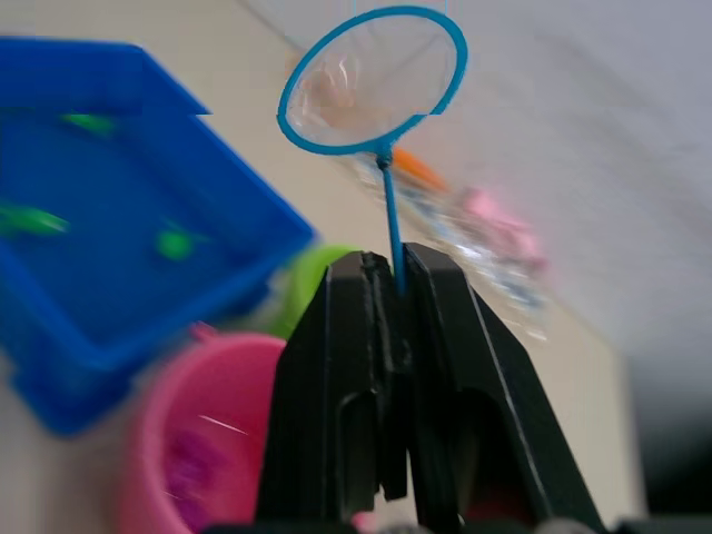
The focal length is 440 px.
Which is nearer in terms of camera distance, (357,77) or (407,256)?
(407,256)

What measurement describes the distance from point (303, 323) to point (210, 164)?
315 millimetres

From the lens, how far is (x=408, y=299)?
0.08 meters

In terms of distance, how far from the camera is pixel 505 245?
24.56 inches

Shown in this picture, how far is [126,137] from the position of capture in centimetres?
36.5

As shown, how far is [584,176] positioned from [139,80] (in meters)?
0.57

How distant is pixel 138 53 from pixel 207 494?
32.4 centimetres

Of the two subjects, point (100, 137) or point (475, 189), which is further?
point (475, 189)

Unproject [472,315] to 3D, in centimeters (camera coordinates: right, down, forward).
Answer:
(1.8, 0.8, 6.7)

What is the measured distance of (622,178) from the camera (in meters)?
0.60

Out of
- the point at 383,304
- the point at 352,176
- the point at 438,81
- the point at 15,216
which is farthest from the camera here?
the point at 352,176

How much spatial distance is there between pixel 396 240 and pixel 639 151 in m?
0.59

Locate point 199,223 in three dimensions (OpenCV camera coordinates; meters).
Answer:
(-0.129, -0.034, 0.358)

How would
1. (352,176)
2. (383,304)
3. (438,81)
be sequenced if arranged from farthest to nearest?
1. (352,176)
2. (438,81)
3. (383,304)

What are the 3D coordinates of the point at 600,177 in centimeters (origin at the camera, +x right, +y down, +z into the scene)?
(34.6, -12.3, 61.4)

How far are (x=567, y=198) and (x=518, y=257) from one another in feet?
0.40

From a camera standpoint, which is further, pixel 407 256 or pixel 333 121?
pixel 333 121

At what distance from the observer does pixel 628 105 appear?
1.856 ft

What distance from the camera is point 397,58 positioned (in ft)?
0.55

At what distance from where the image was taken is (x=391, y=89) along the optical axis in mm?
169

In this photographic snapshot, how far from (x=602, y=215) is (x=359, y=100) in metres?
0.58

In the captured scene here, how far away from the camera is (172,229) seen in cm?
34.0

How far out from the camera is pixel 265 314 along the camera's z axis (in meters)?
0.33
